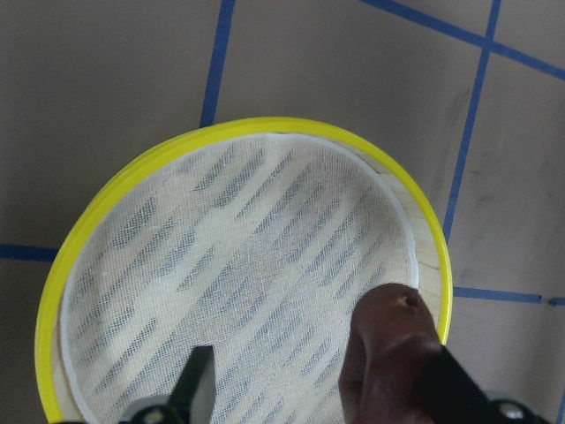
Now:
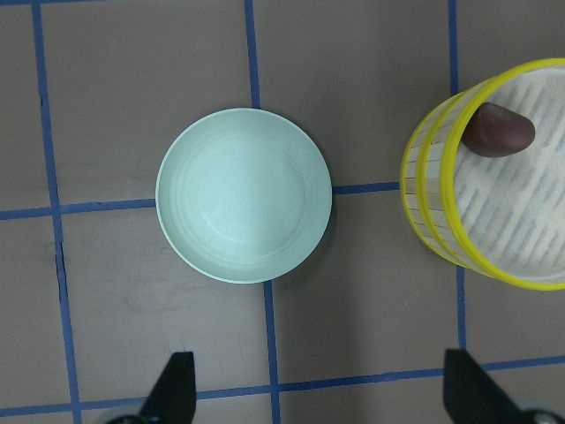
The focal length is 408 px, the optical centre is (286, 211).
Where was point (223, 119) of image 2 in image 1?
out of view
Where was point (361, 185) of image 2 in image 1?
out of view
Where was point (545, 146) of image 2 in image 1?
[291, 261]
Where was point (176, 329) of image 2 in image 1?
out of view
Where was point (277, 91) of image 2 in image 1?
out of view
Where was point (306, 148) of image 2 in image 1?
out of view
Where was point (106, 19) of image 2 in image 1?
out of view
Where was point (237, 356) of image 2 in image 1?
out of view
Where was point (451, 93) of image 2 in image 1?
[200, 124]
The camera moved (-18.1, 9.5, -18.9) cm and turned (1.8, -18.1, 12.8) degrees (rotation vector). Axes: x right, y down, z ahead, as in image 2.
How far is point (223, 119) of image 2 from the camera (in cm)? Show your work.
In image 1: out of view, so can't triangulate
Depth by eye ≈ 46.7 cm
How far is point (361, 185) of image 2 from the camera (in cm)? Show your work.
In image 1: out of view, so can't triangulate
Depth by eye ≈ 50.0 cm
